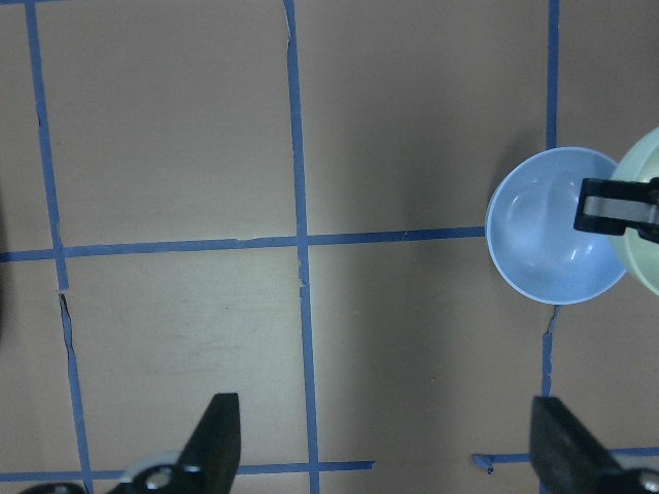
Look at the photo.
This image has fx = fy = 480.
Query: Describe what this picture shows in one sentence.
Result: A pale blue bowl and part of a pale green bowl sit at the right side of a light tabletop marked with a grid of blue tape, with dark gripper parts showing at the bottom edge.
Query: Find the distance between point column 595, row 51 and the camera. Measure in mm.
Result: 442 mm
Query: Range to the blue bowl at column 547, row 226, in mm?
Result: 455 mm
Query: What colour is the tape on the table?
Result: Blue
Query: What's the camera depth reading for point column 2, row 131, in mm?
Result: 459 mm
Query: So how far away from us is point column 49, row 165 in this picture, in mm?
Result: 463 mm
